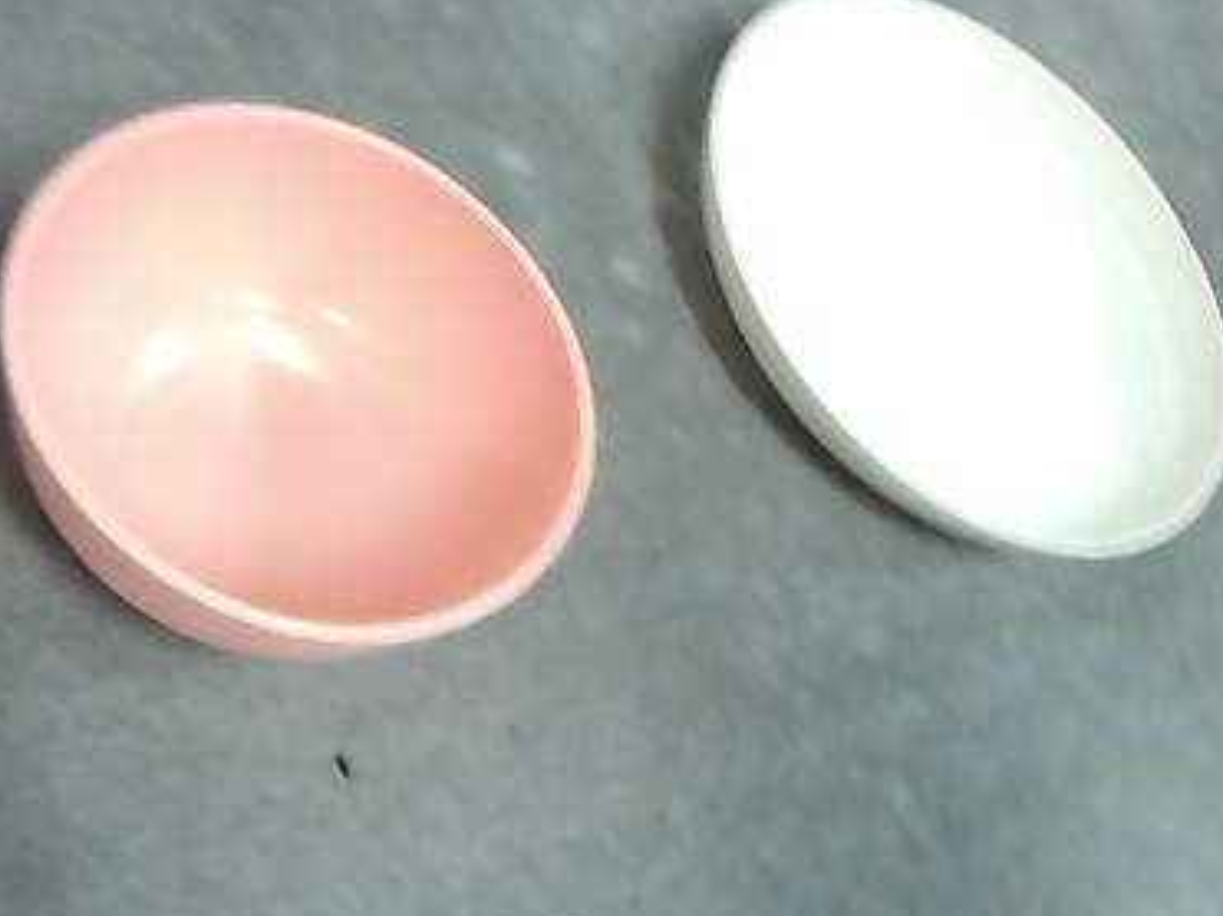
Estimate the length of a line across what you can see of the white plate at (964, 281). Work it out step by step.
Physical size ≈ 19.8 cm
Edges: (733, 50), (1194, 512)
Size in pixels = √((1194 - 733)² + (512 - 50)²) = 653 px
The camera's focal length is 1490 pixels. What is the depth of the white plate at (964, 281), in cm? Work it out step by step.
Depth = focal length · physical size / size in pixels = 1490 · 19.8 / 653 = 45.2 cm
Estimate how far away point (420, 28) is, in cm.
42.4
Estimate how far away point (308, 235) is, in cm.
33.9
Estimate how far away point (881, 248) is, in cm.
47.8
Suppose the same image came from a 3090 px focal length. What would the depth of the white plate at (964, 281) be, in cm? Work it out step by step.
Depth = focal length · physical size / size in pixels = 3090 · 19.8 / 653 = 93.7 cm
